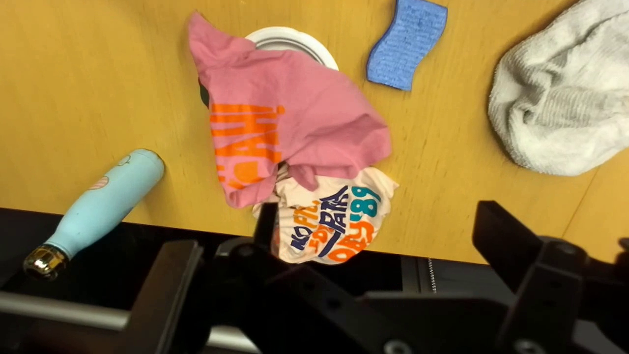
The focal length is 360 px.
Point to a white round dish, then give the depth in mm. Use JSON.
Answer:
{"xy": [314, 45], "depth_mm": 485}

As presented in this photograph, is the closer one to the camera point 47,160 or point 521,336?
point 521,336

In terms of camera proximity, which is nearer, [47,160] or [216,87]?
[216,87]

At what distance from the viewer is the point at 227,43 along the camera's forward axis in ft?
1.611

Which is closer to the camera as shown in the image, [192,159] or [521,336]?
[521,336]

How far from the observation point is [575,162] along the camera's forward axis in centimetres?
51.1

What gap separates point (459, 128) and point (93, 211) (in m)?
0.554

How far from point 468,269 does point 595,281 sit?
2.077 feet

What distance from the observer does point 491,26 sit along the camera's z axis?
0.451m

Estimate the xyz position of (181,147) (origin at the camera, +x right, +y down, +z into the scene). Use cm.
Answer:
(-23.8, -5.5, 63.8)

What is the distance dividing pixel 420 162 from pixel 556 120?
188 mm

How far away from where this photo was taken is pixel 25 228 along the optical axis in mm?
885

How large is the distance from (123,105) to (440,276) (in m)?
0.660

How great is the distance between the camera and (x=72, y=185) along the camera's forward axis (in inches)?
28.92

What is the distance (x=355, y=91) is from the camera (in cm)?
48.9

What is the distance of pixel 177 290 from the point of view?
0.310 feet

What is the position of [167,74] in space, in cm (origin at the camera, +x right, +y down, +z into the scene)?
(-23.2, -16.2, 56.6)

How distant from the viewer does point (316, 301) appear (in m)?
0.085
